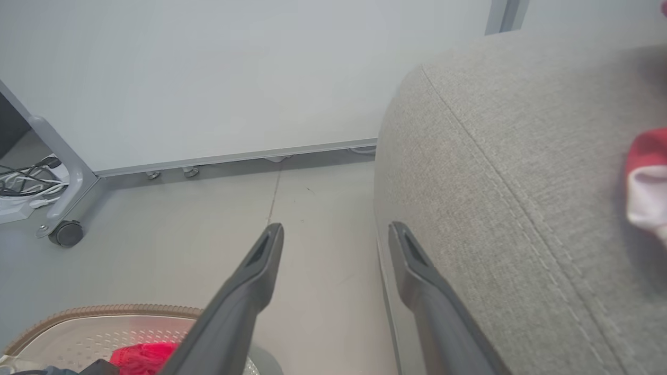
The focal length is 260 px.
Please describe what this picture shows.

A two-fingered gripper is held above a pale floor, between a basket containing items of fabric and a grey upholstered piece of furniture, with a white panel on castors behind.

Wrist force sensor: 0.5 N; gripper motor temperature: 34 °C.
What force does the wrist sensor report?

0.5 N.

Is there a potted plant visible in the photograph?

No, there is not.

The basket at (98,319) and the castor leg at (64,232): which one is nearer to the camera? Use a full sentence.

Between the basket at (98,319) and the castor leg at (64,232), the one more in the foreground is the basket.

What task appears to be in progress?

The gripper appears to be gathering items of fabric from the upholstered furniture into the basket.

